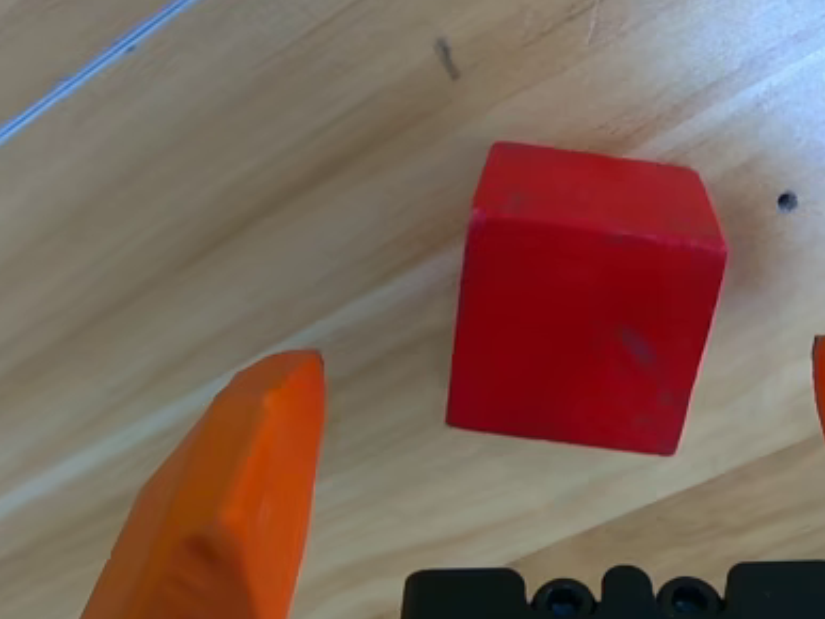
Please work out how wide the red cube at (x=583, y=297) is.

3.9 cm

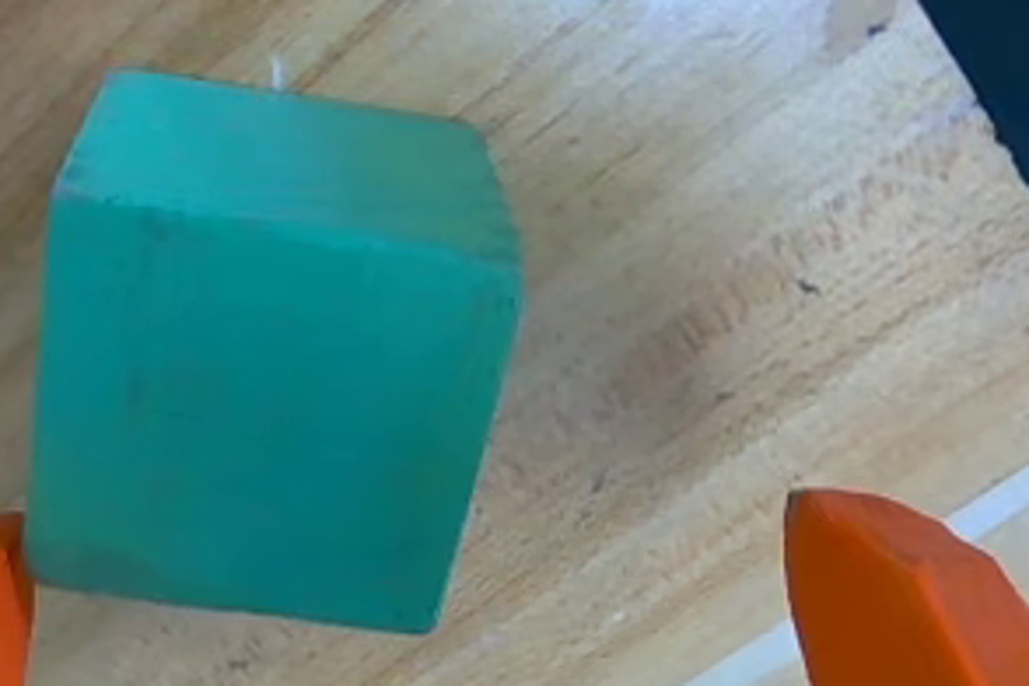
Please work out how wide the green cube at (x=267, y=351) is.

4.0 cm

